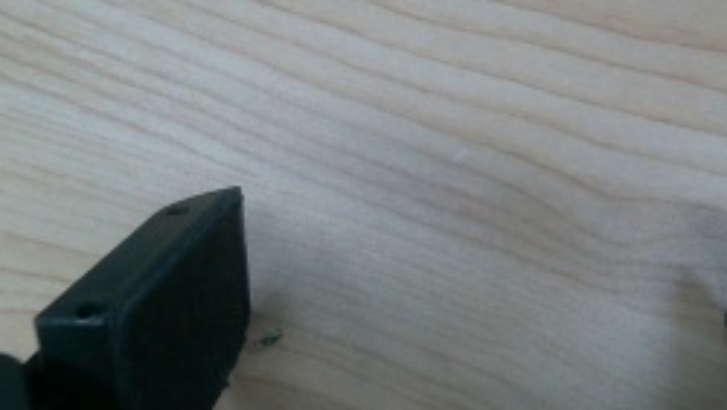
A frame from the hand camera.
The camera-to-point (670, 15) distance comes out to 4.9 in.
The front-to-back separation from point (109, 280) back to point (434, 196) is 1.7 in.
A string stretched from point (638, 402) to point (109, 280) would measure 2.9 in.
